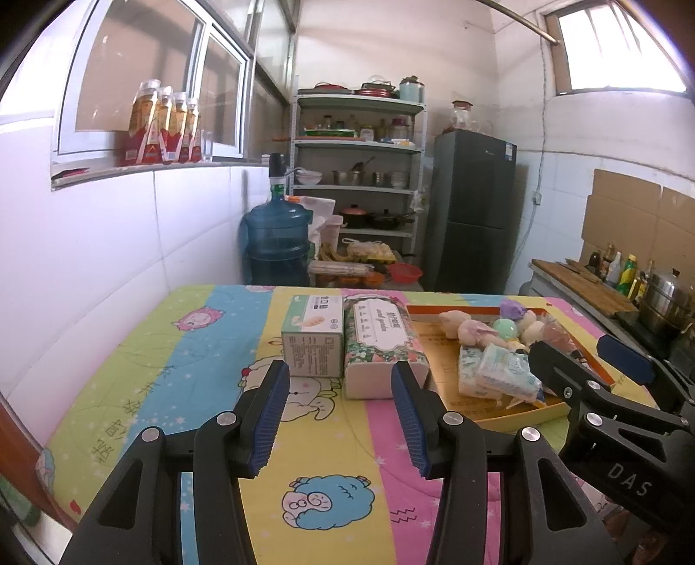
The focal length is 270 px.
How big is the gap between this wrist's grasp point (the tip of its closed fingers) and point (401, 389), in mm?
39

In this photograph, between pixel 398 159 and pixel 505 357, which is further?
pixel 398 159

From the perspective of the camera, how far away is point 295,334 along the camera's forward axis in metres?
0.277

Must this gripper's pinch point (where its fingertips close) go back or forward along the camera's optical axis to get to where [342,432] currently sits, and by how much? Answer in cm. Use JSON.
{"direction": "forward", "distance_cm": 10.7}

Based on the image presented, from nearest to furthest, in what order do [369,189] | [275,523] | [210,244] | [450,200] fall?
[275,523]
[210,244]
[450,200]
[369,189]

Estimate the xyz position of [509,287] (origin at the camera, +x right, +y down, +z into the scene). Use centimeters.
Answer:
(147.8, -8.6, 205.6)

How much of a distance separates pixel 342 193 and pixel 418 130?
2.787 ft

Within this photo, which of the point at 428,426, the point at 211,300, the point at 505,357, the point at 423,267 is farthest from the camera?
the point at 423,267

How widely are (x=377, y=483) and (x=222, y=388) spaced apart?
0.646 feet

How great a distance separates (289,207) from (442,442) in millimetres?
1056

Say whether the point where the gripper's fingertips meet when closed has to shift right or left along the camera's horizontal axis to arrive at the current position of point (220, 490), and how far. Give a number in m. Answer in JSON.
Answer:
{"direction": "left", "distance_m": 0.029}

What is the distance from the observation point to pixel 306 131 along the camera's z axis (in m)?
1.698

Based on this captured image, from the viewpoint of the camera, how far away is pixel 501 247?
6.317 feet

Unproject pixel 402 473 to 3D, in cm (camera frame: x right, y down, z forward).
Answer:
(5.3, 15.5, 19.5)

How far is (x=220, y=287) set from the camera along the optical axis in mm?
514

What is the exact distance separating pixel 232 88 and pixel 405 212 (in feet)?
5.708

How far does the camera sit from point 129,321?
365mm

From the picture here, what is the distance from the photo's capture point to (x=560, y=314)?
0.467 metres

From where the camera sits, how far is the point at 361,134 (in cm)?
191.5

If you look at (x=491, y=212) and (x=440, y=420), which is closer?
(x=440, y=420)

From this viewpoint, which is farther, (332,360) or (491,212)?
(491,212)

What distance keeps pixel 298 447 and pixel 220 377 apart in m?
0.135

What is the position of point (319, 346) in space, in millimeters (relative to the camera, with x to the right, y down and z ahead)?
(-25, 52, 282)

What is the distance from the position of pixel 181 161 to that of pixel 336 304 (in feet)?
1.713

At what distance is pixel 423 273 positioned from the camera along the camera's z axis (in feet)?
7.552

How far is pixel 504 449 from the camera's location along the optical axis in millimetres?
61

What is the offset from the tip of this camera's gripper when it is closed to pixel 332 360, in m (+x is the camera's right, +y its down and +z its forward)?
(-0.011, 0.035, 0.160)
